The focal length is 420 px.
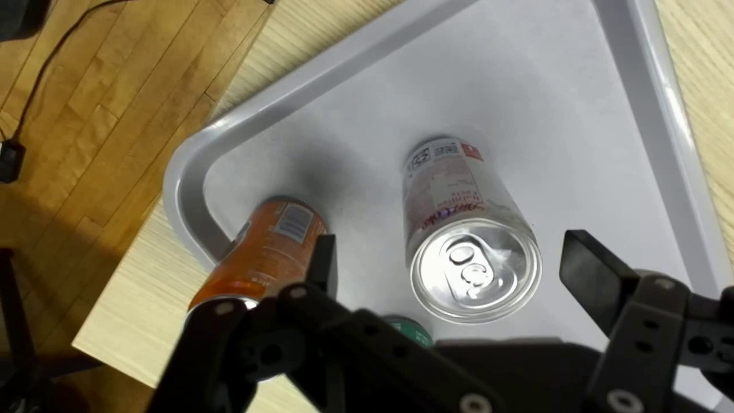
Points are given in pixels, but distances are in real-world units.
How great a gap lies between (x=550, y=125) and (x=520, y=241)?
4.51 inches

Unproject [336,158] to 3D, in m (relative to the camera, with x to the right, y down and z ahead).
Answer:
(-0.022, -0.028, 0.267)

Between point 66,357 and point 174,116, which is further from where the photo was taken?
point 66,357

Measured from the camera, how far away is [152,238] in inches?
11.90

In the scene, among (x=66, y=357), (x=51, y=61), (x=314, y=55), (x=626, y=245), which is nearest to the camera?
(x=314, y=55)

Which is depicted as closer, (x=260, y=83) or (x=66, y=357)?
(x=260, y=83)

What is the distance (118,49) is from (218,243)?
905mm

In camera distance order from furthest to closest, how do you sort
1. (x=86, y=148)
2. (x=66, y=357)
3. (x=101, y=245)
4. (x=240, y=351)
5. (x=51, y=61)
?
1. (x=66, y=357)
2. (x=101, y=245)
3. (x=86, y=148)
4. (x=51, y=61)
5. (x=240, y=351)

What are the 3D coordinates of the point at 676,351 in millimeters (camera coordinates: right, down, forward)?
(60, 30, 82)

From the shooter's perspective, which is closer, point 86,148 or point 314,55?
point 314,55

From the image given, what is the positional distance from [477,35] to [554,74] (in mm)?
50

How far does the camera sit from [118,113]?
102.8 cm

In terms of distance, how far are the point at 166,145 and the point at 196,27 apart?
0.997 feet

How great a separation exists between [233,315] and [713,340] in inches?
4.66

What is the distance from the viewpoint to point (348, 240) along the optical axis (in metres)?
0.292

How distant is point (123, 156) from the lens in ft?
3.526

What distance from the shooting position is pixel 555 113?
0.248 metres

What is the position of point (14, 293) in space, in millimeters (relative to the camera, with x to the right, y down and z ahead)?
(-1026, 266, 1206)

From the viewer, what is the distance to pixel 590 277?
0.137 m

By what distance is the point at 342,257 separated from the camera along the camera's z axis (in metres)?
0.298

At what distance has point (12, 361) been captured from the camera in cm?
120.6

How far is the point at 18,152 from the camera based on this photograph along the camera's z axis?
1071 mm

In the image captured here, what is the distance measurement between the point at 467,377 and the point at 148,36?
43.06 inches
